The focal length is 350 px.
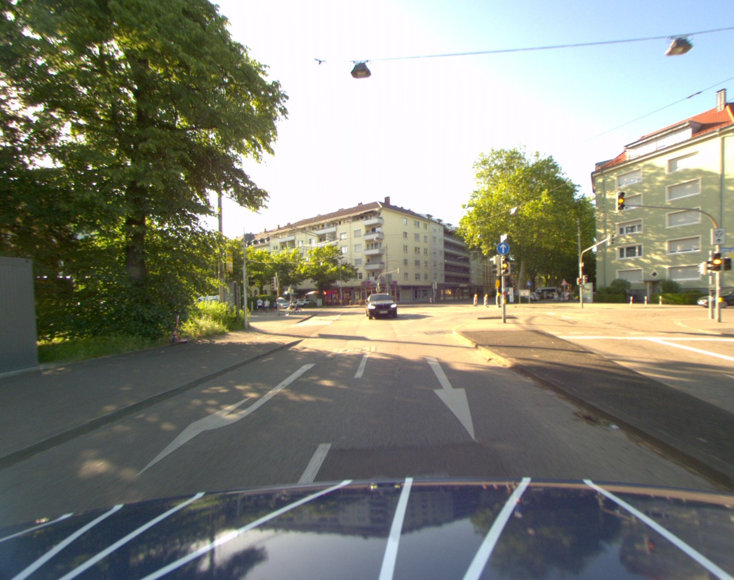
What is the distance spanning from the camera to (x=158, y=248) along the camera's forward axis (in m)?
15.9

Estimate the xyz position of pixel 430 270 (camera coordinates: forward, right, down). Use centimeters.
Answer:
(7463, 1429, -419)

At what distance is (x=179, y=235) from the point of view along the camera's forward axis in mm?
13982

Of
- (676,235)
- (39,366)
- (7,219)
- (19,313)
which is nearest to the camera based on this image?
(19,313)

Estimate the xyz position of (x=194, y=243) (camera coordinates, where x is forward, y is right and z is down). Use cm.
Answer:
(1507, -676, -182)

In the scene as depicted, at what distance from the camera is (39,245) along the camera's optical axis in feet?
41.3

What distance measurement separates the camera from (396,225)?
66.5 meters

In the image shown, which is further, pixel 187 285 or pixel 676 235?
pixel 676 235

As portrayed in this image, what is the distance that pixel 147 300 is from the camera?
13.7m

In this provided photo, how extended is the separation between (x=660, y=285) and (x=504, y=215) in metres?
19.4

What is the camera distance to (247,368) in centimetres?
942

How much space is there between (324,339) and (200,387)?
308 inches

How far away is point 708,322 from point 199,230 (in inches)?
799

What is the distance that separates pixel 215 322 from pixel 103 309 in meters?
4.60

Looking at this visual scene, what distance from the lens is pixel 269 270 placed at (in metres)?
72.0

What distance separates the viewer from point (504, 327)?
10948 millimetres

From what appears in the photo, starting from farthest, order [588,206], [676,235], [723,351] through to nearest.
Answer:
1. [588,206]
2. [676,235]
3. [723,351]

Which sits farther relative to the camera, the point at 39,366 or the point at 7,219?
the point at 7,219

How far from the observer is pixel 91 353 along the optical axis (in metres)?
10.7

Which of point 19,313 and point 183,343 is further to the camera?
point 183,343

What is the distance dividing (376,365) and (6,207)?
1160cm

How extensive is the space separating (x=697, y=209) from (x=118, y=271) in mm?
47014

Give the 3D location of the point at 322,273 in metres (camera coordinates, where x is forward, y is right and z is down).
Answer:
(58.93, -6.82, -2.56)
